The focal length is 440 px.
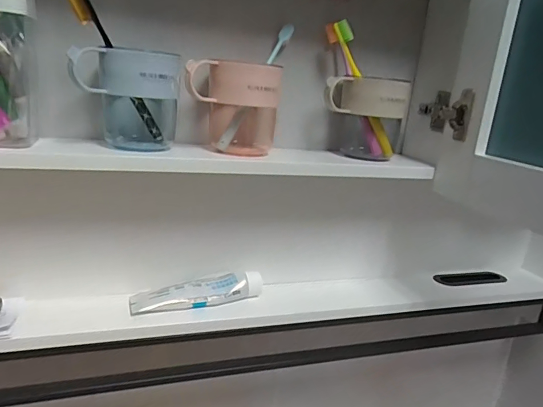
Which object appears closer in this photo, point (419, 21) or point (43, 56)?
point (43, 56)

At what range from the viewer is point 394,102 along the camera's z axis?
547 millimetres

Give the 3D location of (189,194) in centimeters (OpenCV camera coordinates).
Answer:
(-14.5, -1.6, 77.8)

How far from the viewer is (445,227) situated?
24.19 inches

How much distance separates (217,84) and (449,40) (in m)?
0.308

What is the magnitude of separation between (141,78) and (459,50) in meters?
0.380

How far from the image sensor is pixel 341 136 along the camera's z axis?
0.583 metres

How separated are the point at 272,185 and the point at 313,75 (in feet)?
0.728

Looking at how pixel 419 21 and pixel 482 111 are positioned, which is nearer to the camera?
pixel 482 111

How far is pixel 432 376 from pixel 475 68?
2.369ft

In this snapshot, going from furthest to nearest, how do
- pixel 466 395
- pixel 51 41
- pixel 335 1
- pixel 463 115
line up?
1. pixel 466 395
2. pixel 335 1
3. pixel 463 115
4. pixel 51 41

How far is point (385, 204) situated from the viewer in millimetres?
637

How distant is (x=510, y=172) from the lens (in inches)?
18.53

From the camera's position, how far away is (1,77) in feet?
1.338

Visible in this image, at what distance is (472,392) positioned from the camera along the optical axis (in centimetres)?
93.1

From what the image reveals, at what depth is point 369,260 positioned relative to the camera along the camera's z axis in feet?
2.255

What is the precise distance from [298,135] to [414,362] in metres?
0.659

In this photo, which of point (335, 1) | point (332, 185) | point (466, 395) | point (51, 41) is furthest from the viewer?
point (466, 395)

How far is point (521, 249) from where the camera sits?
74.2 centimetres

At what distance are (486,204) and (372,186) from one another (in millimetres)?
158

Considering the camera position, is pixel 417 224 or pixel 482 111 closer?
pixel 482 111

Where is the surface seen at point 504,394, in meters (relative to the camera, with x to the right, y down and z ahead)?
(0.469, 0.384, 0.883)

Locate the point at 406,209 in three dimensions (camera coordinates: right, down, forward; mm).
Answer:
(191, 8, 621)
